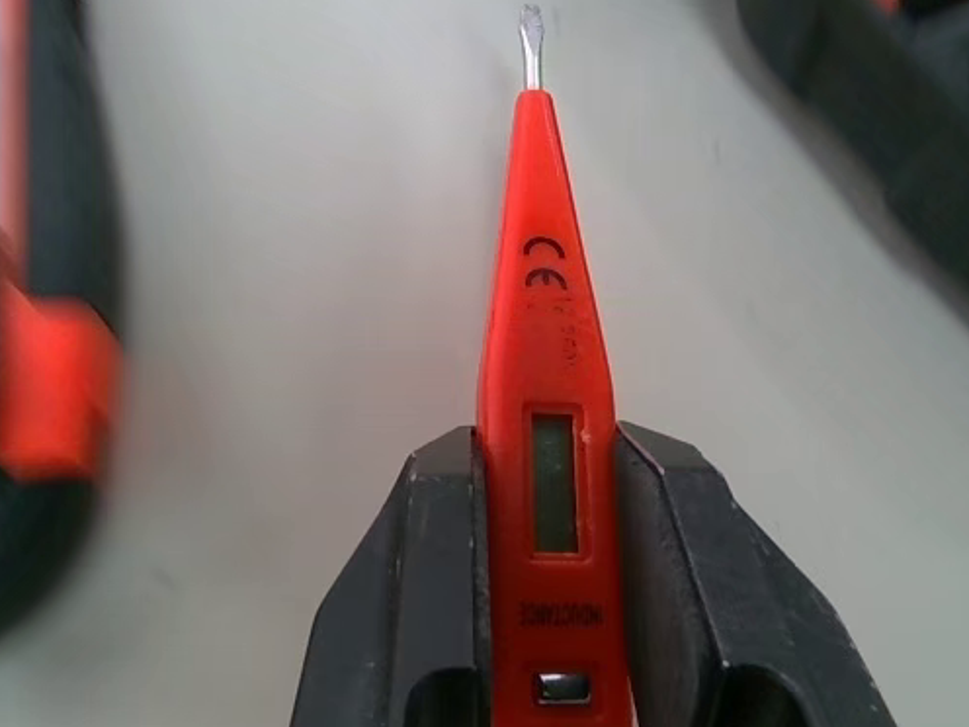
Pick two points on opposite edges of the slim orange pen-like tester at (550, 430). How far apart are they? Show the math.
True size ≈ 1.6 cm
Edges: (477, 433), (614, 428)
Size in pixels = √((614 - 477)² + (433 - 428)²) = 137 px
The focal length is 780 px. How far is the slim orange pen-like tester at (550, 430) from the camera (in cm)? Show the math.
Distance = focal length × true size / size in pixels = 780 × 1.6 / 137 = 9.1 cm
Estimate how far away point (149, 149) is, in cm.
12.0
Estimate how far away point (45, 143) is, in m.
0.11
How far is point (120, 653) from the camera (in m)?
0.09
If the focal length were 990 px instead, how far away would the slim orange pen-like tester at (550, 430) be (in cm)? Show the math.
Distance = focal length × true size / size in pixels = 990 × 1.6 / 137 = 11.6 cm
